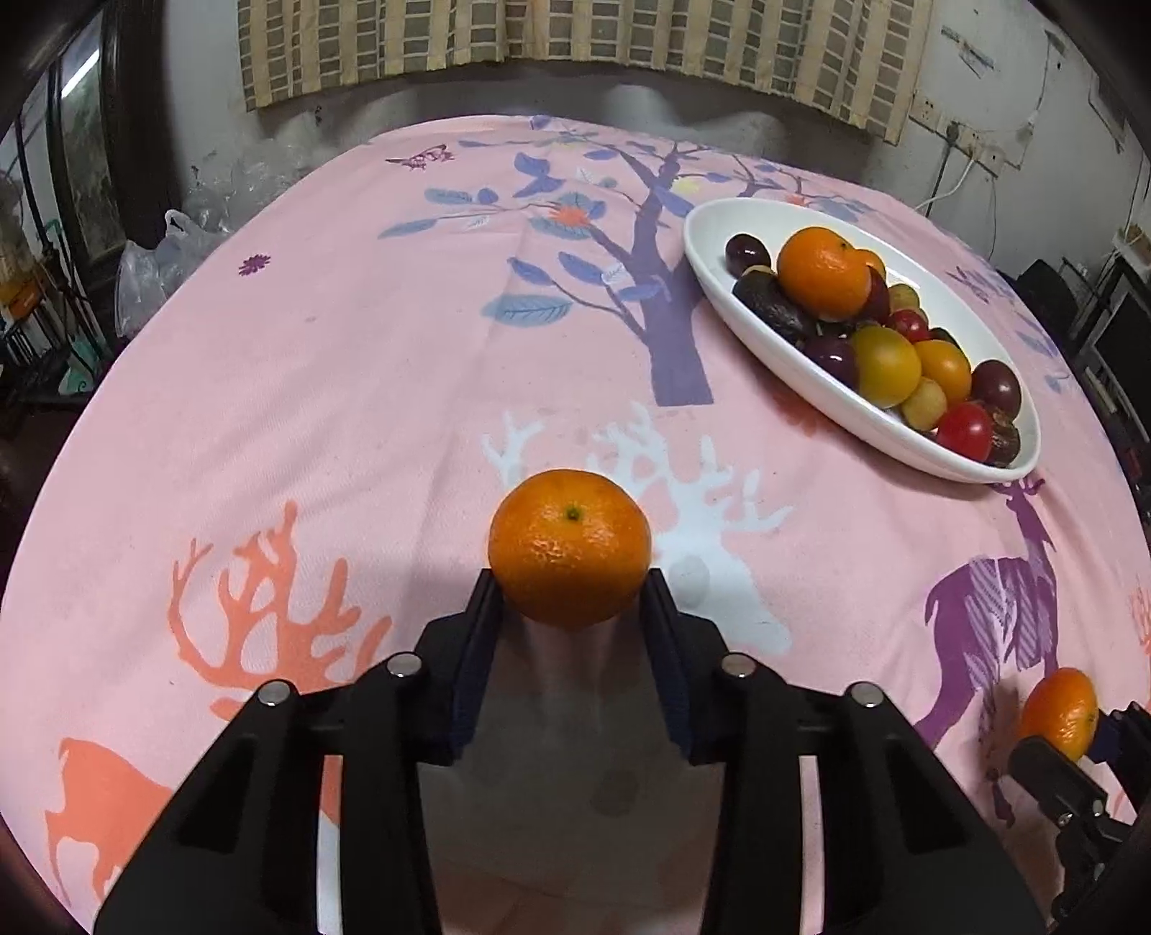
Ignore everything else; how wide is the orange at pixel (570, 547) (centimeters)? 4.2 cm.
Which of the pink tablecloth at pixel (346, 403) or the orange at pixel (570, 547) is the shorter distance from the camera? The orange.
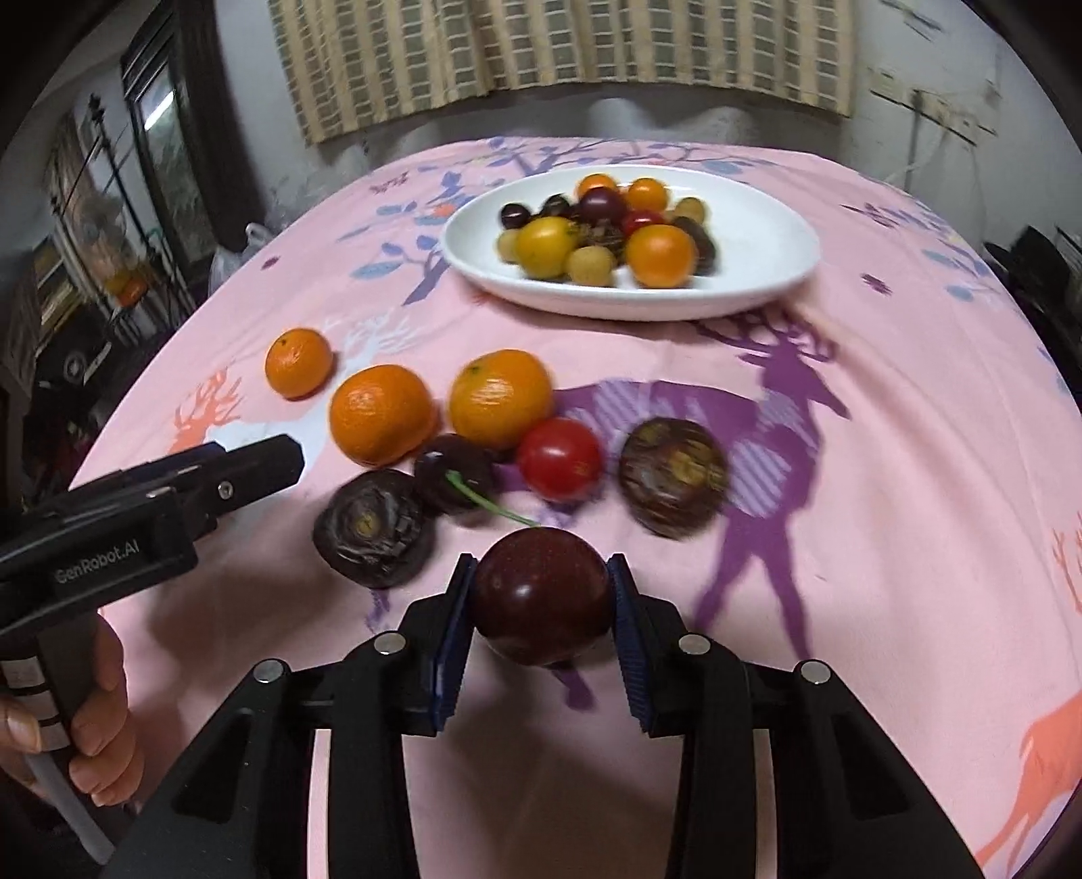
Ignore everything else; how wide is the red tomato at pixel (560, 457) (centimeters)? 2.8 cm.
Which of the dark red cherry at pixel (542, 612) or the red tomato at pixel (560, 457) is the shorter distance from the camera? The dark red cherry.
